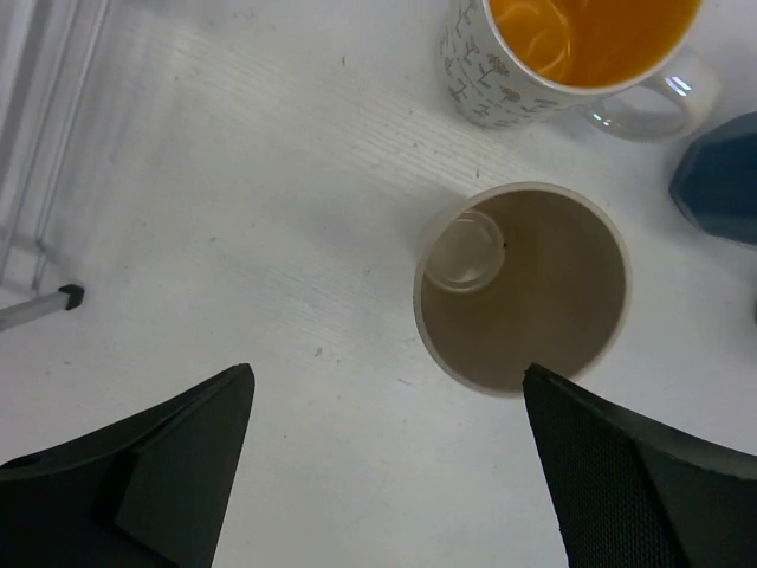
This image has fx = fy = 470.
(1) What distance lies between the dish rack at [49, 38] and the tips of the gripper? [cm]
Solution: I'd put it at 26cm.
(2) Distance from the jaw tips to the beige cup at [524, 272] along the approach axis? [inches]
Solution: Something like 3in.
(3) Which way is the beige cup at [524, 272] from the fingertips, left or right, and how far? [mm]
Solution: 73mm right or so.
